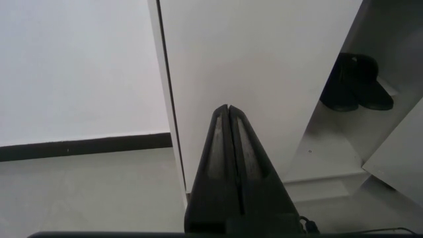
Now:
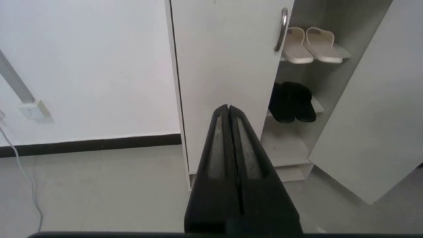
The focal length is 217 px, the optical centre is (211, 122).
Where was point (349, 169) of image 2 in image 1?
out of view
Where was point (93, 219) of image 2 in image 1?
out of view
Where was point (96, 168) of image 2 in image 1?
[56, 182]
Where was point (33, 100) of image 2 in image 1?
out of view
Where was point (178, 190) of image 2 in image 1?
[171, 214]
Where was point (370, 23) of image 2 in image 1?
out of view
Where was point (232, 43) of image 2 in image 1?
out of view
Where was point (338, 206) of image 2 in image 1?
out of view
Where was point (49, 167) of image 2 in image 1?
out of view
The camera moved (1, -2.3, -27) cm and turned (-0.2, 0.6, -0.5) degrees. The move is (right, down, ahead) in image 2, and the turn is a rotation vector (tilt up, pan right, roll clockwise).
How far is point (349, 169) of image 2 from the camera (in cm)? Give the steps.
In image 1: out of view, so can't triangulate
Estimated depth: about 69.8 cm
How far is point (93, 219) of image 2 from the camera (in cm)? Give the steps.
In image 1: out of view, so can't triangulate
Estimated depth: about 79.0 cm
